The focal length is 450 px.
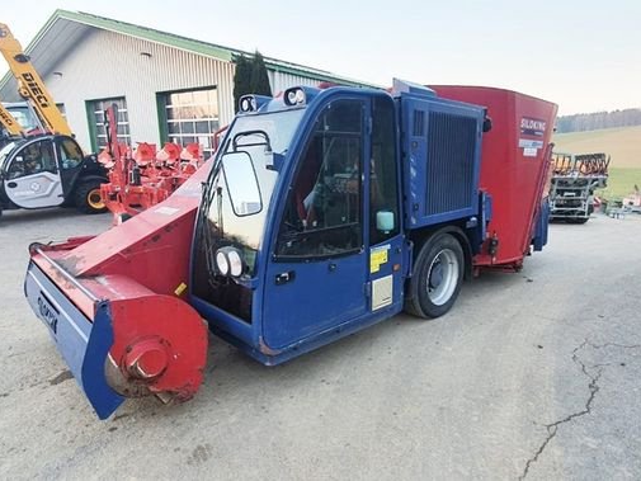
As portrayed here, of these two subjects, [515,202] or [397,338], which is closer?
[397,338]

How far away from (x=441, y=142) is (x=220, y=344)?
2.83 metres

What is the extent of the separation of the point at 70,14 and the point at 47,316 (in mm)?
17658

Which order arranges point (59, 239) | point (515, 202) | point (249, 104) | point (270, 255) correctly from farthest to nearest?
point (59, 239) → point (515, 202) → point (249, 104) → point (270, 255)

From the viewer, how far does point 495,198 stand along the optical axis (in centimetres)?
532

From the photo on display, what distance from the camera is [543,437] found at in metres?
2.69

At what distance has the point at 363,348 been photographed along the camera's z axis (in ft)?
13.2

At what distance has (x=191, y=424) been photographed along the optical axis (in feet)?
9.64

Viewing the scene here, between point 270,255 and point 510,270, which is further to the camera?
point 510,270

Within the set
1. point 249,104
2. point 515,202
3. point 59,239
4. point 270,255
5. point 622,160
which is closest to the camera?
point 270,255

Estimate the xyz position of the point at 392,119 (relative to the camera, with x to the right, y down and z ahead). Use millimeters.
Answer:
(617, -1018, 3753)

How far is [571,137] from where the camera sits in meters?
46.1

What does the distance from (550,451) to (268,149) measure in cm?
261

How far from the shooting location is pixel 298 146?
3066 millimetres

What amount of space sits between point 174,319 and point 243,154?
4.28 feet

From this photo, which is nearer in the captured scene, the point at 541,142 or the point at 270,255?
the point at 270,255

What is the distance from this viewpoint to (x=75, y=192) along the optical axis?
37.9ft

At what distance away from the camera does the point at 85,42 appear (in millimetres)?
18337

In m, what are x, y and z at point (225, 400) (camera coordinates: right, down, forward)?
(-0.67, 1.14, 3.21)

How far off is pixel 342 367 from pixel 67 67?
70.5 feet

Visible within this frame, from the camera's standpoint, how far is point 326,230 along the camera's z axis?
10.9ft

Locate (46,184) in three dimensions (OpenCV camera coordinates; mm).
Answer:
(-6518, -1333, 10989)

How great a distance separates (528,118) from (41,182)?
1068cm
